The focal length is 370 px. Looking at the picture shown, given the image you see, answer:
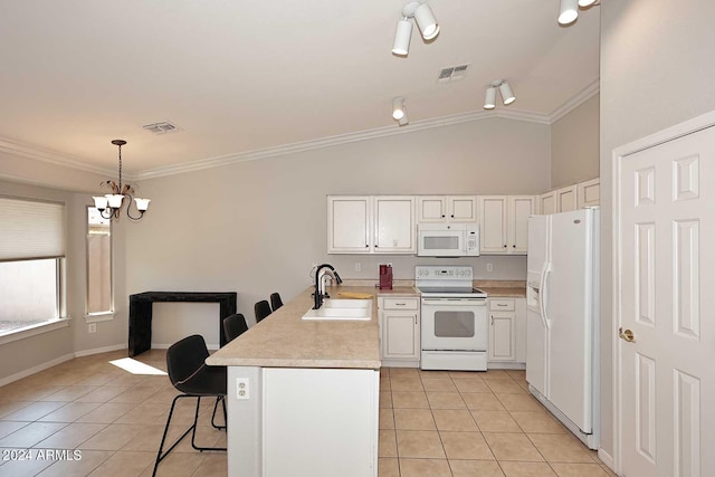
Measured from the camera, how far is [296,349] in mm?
2002

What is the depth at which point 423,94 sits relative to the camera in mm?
3908

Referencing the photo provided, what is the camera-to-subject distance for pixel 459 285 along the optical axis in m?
4.80

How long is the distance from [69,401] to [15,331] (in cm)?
120

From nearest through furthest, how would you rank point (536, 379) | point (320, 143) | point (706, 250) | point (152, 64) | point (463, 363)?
point (706, 250) < point (152, 64) < point (536, 379) < point (463, 363) < point (320, 143)

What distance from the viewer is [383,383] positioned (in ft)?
12.6

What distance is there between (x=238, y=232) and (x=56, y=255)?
2.09 m

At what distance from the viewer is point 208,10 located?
2.04 m

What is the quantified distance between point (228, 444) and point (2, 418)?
2651mm

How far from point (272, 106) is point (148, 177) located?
2.60m

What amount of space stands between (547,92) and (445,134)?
126cm

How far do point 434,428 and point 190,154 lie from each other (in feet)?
13.5

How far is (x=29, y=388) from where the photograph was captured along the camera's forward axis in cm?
372

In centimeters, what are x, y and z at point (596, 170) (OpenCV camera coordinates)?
(250, -71, 388)

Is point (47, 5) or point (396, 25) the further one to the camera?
point (396, 25)

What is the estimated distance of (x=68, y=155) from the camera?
13.5ft

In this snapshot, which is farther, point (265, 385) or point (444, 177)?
point (444, 177)

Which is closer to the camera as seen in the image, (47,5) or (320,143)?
(47,5)

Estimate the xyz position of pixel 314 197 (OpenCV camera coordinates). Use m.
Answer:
(-0.58, -0.56, 4.98)

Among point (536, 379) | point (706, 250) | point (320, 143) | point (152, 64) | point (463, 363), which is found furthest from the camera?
point (320, 143)

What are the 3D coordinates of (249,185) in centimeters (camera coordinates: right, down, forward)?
(-146, -71, 503)

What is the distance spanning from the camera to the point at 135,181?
5121mm

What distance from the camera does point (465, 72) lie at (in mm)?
3467
